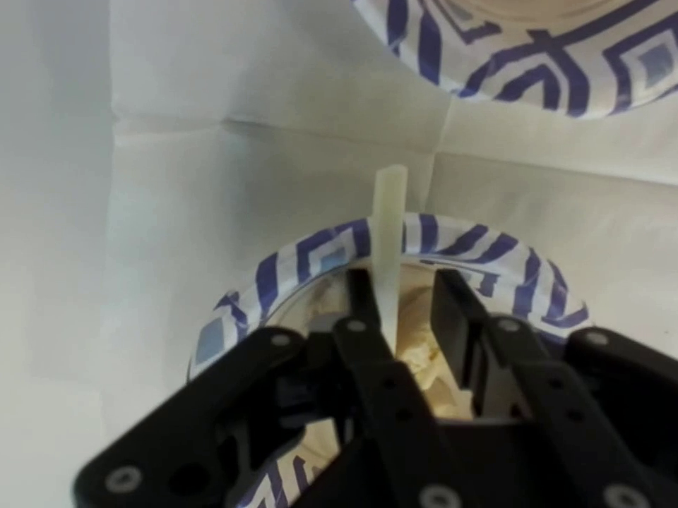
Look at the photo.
Input: What is the direct line distance between the fork located at (388, 248) and pixel (73, 225)?
Output: about 11.9 centimeters
Input: If I drew a straight line from pixel (248, 231) to pixel (584, 137), how long would it be?
Output: about 13.0 centimeters
Input: Estimate the real-world distance between pixel (606, 292) and pixel (376, 279).
Output: about 11.1 centimeters
Input: Which is at less depth: pixel (73, 225) or pixel (606, 292)?
Output: pixel (73, 225)
